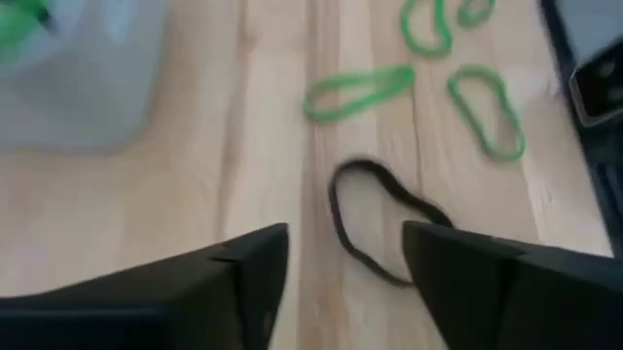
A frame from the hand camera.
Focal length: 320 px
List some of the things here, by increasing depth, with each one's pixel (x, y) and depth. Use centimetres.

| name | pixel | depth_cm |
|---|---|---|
| white plastic container | [87, 84] | 13.7 |
| black rubber band | [385, 177] | 18.8 |
| green rubber band | [392, 81] | 21.2 |
| green rubber band | [444, 47] | 22.6 |
| green rubber band | [466, 18] | 23.8 |
| green object | [467, 18] | 23.8 |
| black electronic device | [586, 36] | 24.3 |

